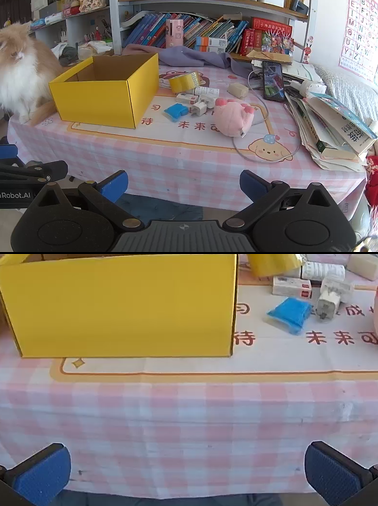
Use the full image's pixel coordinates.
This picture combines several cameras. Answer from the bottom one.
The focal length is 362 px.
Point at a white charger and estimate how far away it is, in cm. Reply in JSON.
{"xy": [330, 299], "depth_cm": 43.1}
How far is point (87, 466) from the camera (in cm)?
42.1
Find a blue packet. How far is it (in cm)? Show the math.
Location: (289, 314)
Endpoints: (280, 303), (305, 321)
Size in the image = sqrt((305 - 280)^2 + (321 - 303)^2) = 31 px
True size: about 3.8 cm
Distance from the camera = focal length * true size / size in the image = 362 * 3.8 / 31 = 44.4 cm
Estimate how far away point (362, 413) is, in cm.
33.9
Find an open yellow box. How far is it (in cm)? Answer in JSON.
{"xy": [119, 305], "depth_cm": 34.2}
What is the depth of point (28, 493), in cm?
10.3
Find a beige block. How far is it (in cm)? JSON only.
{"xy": [366, 265], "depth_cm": 53.0}
